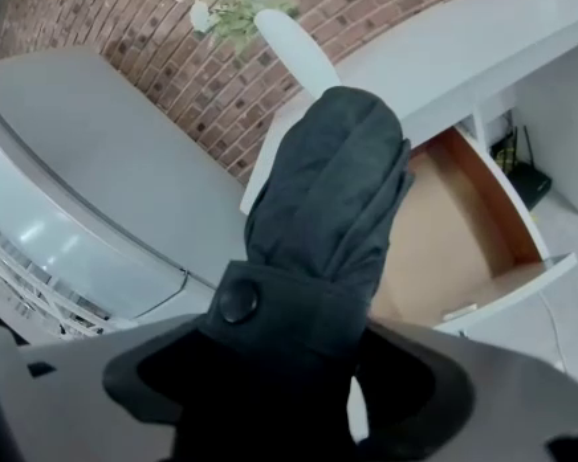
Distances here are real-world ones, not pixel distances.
Input: Any idea how far point (451, 109) is from point (143, 265)?
Output: My estimate is 58.1 centimeters.
Input: Which is closer to the camera if you compare point (244, 327) and point (138, 57)?
Output: Pretty sure it's point (244, 327).
Input: In three-dimensional space, how far apart are point (244, 327) and point (355, 264)?
Output: Somewhere around 6.0 centimeters.
Input: Estimate how far point (336, 209) lies from point (349, 234) in the physical scene.
Output: I get 1.4 centimeters.
Input: Check if point (355, 264) is closer to camera than point (143, 265).
Output: Yes.
